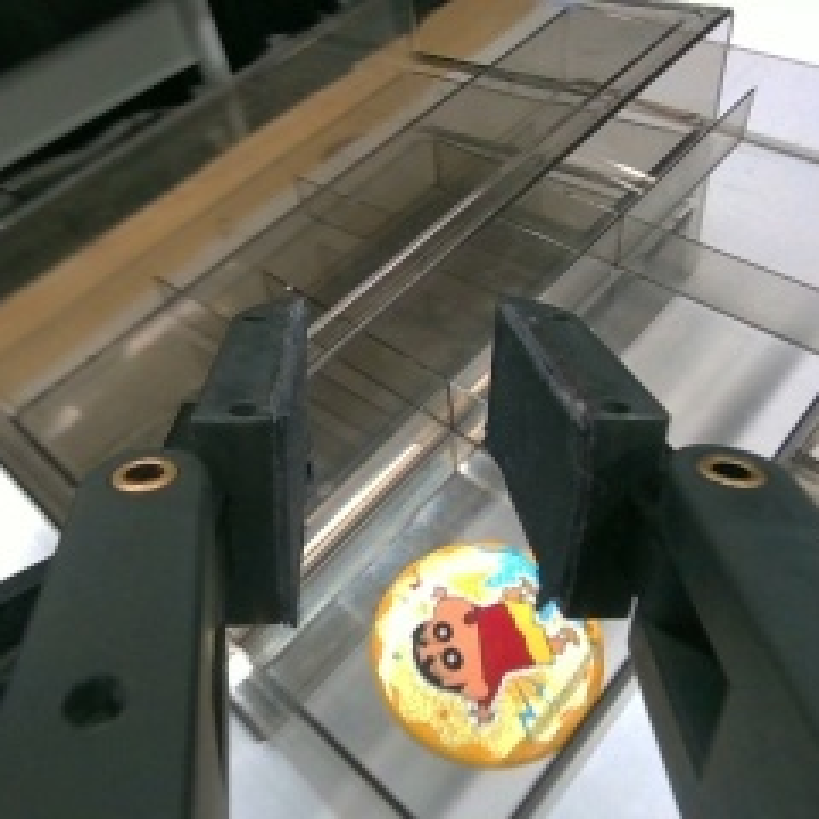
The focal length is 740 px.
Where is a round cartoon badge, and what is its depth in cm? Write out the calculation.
Location: (486, 663)
Edge pixels: (401, 574), (565, 738)
Size in pixels = sqrt((565 - 401)^2 + (738 - 574)^2) = 232 px
Physical size ≈ 4.3 cm
Depth = focal length * physical size / size in pixels = 740 * 4.3 / 232 = 13.7 cm
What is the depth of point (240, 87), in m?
0.261
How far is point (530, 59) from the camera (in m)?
0.268
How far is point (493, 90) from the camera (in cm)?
27.8
